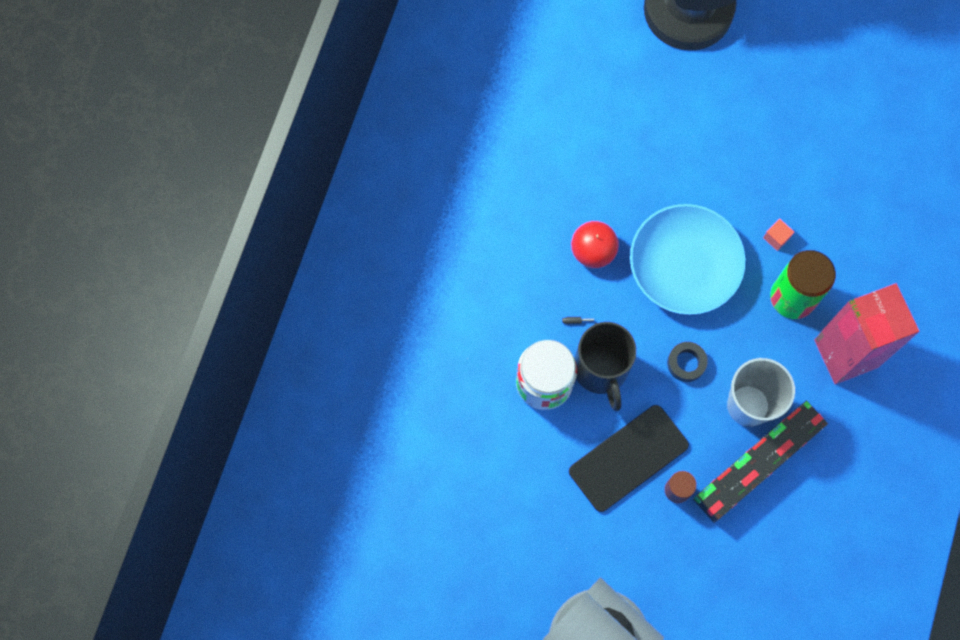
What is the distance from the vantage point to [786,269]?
2038mm

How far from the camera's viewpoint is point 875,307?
193.6 centimetres

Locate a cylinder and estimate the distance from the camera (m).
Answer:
(680,487), 2.020 m

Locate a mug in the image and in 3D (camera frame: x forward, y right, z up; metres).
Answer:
(605,360), at (2.115, 0.175, -0.057)

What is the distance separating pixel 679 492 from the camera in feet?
6.620

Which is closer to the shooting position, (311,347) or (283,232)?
(283,232)

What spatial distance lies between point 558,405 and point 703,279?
0.914 ft

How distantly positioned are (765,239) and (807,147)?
6.21 inches

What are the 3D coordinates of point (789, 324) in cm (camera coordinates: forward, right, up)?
(213.7, 43.6, -0.6)

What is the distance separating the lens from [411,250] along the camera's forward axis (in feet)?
7.080

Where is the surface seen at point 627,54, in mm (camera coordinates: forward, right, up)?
(2242, 218, 393)

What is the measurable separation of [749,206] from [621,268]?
0.686 feet

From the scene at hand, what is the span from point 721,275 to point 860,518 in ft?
1.265

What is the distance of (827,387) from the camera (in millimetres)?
2113

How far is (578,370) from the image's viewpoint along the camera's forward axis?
2.066 meters

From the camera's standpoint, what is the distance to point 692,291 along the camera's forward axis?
7.031 ft

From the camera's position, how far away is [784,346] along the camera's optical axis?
83.78 inches

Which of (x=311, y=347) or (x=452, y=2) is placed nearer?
(x=311, y=347)
